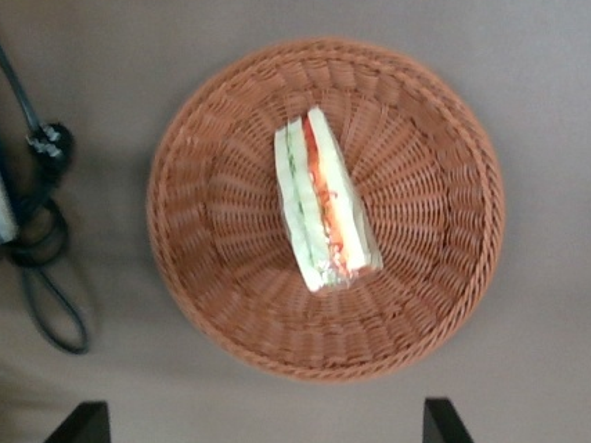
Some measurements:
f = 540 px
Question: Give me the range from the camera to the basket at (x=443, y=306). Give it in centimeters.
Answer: It's roughly 46.3cm from the lens.

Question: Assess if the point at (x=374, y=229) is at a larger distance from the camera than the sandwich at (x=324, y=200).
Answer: yep

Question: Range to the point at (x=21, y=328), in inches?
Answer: 22.4in or so.

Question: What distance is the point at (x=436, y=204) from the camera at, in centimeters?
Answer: Roughly 46.8cm.

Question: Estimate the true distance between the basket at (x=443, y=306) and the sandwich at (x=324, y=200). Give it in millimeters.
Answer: Straight line: 157mm.

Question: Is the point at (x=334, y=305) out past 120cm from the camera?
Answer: nope

